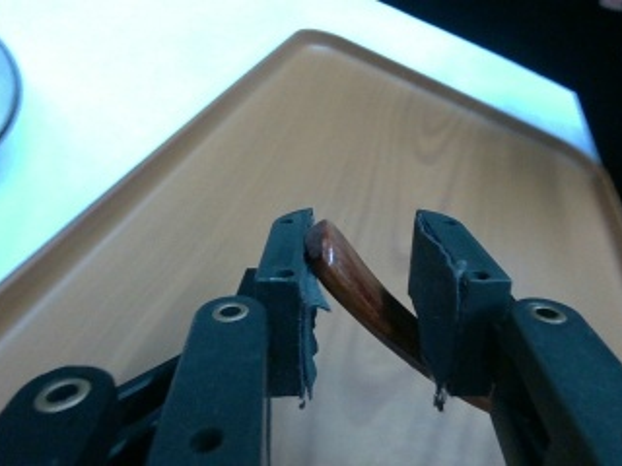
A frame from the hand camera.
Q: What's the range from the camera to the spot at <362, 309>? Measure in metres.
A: about 0.090 m
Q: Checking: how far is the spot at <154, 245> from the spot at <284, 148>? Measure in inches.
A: about 3.9 in
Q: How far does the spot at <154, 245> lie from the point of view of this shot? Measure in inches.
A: about 6.6 in
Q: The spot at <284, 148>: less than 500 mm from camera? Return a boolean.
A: true
